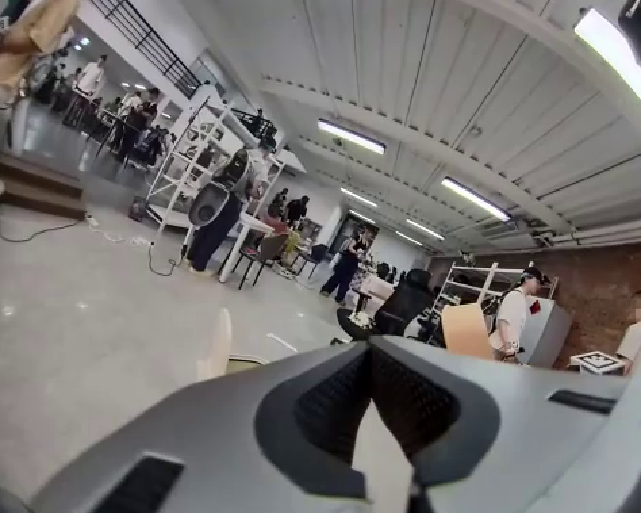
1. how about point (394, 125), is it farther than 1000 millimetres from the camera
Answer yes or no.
Yes.
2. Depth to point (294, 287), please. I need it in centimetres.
322.5 centimetres.
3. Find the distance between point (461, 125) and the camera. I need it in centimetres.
165.4 centimetres.
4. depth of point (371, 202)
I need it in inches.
176.7 inches.
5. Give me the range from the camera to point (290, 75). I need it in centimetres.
233.8 centimetres.
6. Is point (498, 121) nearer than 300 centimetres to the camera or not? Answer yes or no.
Yes.
